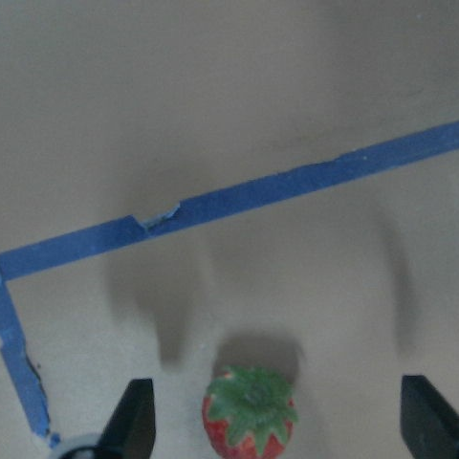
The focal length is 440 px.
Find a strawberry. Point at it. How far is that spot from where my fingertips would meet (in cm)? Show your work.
Where the fingertips would meet: pixel (275, 391), depth ≈ 16.0 cm
Strawberry: pixel (250, 415), depth ≈ 14.2 cm
Forward = object depth - fingertip depth = 14.2 - 16.0 = -1.8 cm
Right of the fingertips ≈ -0.9 cm
Down from the fingertips ≈ 0.1 cm
Distance = √(forward² + right² + down²) = √((-1.8)² + (-0.9)² + 0.1²) = 2.0 cm
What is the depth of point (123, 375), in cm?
16.2
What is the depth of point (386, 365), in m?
0.17
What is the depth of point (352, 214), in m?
0.16
